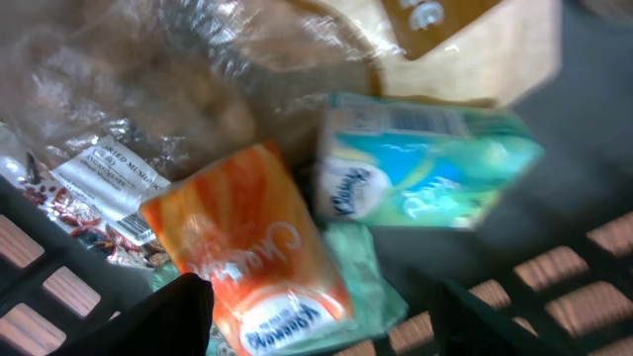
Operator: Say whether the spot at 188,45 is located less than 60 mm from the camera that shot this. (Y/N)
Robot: N
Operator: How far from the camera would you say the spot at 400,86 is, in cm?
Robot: 11.3 cm
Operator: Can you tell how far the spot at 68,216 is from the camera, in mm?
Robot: 145 mm
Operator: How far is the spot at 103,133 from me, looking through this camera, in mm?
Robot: 118 mm
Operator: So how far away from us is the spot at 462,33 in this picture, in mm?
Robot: 108 mm
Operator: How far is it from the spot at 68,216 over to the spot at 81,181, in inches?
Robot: 1.1 in
